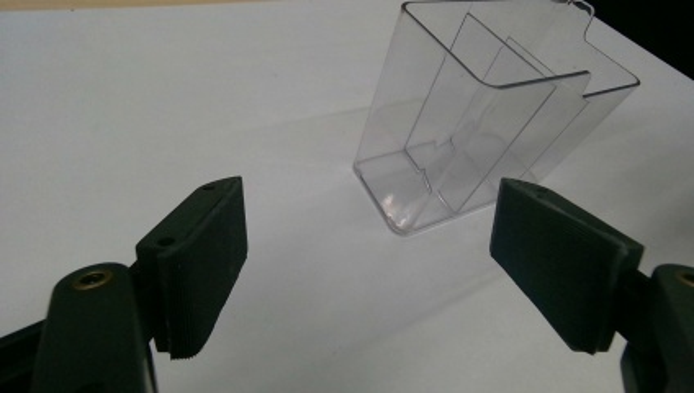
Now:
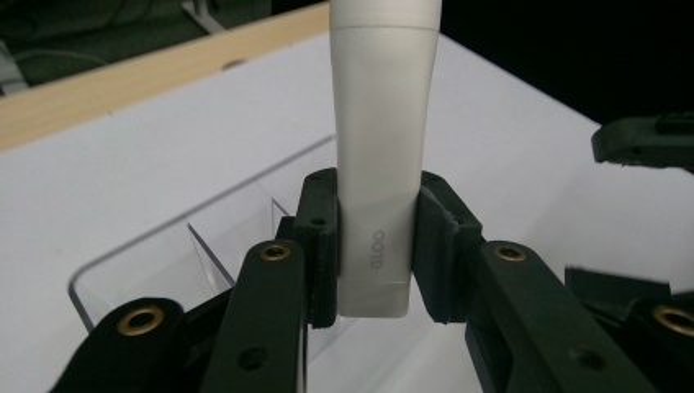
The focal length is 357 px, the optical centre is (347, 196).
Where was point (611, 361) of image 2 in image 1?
on the gripper
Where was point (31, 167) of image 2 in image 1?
[253, 17]
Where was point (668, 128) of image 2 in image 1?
moved
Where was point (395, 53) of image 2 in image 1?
out of view
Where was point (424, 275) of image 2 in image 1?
on the gripper
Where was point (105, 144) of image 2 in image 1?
[306, 18]
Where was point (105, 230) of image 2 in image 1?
[309, 72]
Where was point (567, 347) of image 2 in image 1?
on the gripper
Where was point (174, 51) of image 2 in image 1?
out of view
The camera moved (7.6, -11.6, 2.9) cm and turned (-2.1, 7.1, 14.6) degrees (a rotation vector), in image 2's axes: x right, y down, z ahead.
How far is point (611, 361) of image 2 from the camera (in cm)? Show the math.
Match in image 1: it moves with the camera, so can't triangulate
Depth by eye ≈ 4.7 cm
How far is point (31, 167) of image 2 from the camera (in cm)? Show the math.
Match in image 1: (253, 17)
Lens distortion: small
Without the rotation = (253, 17) rotated by (2.1, -7.1, -14.6) degrees = (154, 28)
Shift in y = 28 − 167 = -139 px
Pixels from centre = 28 − 196 = -168 px
Depth = (focal length × move down − pixels from centre × move ahead) / shift = (357 × (-11.6) − (-168) × 2.9) / (-139) = (-4141.2 − (-487.2)) / (-139) = -3654 / (-139) = 26.3 cm
